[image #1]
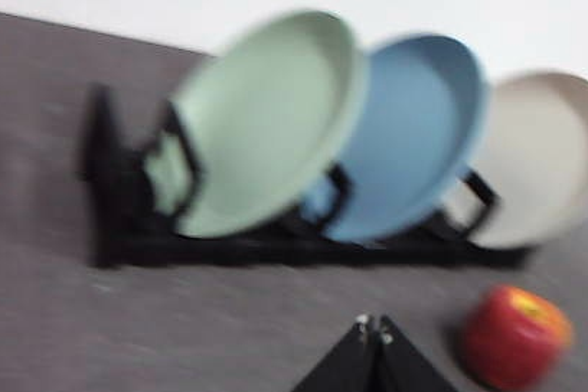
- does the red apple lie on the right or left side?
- Right
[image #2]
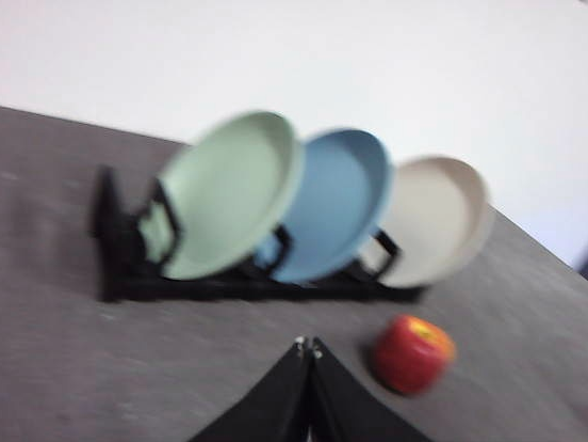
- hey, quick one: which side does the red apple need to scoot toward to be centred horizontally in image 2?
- Left
